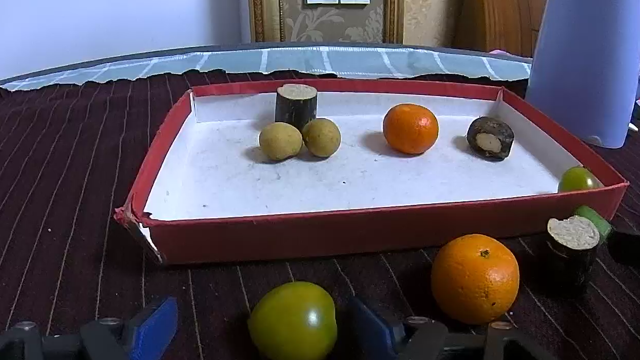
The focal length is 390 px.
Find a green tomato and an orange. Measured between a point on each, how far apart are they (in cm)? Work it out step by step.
Green tomato: pixel (291, 324), depth ~ 13.3 cm
Orange: pixel (473, 276), depth ~ 14.3 cm
Difference across the image ~ 7.9 cm
Depth difference = 14.3 - 13.3 = 1.0 cm
Total distance = sqrt(difference across the image**2 + depth difference**2) = sqrt(7.9**2 + 1.0**2) = 8.0 cm
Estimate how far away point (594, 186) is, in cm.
18.7
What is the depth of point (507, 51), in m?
0.915
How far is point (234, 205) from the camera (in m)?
0.234
